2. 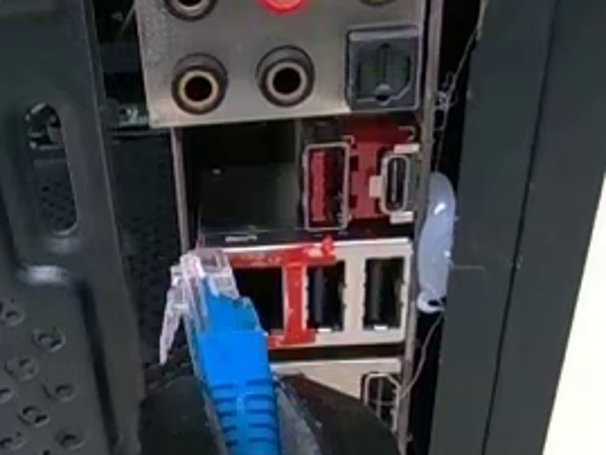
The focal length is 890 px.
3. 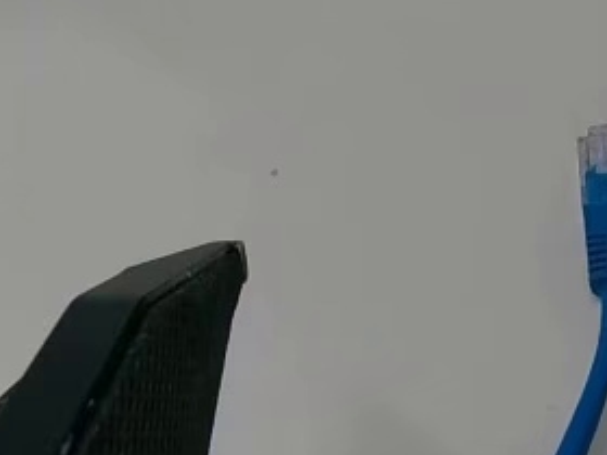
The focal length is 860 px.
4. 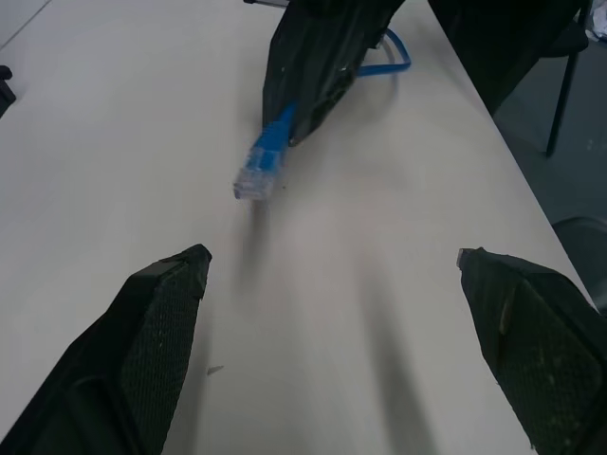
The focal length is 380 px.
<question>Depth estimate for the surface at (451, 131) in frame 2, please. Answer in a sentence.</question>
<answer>It's 5.0 inches away.</answer>
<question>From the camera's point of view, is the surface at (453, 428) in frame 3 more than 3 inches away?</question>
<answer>yes</answer>
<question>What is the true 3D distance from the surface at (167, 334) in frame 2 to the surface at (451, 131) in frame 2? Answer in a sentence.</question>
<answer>They're about 2.0 inches apart.</answer>
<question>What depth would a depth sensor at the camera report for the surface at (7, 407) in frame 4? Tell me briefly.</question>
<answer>About 5.5 inches from the camera.</answer>
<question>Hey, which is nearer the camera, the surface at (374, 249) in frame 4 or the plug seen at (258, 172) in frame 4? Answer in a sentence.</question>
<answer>It looks like the plug seen at (258, 172) in frame 4 is nearer.</answer>
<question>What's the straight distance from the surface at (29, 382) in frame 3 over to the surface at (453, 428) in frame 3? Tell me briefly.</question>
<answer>Estimated: 3.9 inches.</answer>
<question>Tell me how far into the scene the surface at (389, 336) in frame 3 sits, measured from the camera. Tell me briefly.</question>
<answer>Depth: 6.7 inches.</answer>
